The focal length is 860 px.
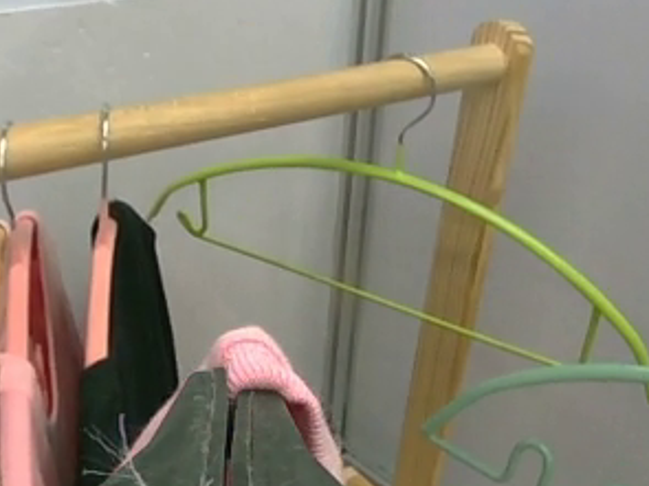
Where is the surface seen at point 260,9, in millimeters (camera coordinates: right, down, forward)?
(-62, -219, 827)

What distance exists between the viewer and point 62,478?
415mm

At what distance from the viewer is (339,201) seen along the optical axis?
1012mm

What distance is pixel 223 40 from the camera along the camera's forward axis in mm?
809

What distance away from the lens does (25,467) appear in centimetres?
36.7

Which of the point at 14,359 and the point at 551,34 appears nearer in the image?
the point at 14,359

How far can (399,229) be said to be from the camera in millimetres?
994

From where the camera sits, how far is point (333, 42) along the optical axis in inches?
35.93

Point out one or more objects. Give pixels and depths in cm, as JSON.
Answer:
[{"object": "wooden rail", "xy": [86, 141], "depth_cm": 45.0}]

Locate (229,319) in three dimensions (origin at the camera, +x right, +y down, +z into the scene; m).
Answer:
(-0.106, 0.086, 0.953)

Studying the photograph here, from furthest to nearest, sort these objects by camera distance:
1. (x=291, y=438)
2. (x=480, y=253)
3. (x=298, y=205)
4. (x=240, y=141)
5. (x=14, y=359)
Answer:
1. (x=298, y=205)
2. (x=240, y=141)
3. (x=480, y=253)
4. (x=14, y=359)
5. (x=291, y=438)

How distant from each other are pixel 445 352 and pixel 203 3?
0.376 meters

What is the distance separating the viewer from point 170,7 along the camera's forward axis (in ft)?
2.476

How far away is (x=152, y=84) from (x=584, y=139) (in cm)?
38.9

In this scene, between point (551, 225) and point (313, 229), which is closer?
point (551, 225)

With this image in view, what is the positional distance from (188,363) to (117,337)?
48.5 centimetres

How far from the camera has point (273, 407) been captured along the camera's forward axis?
0.402 feet

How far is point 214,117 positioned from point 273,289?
1.676 ft
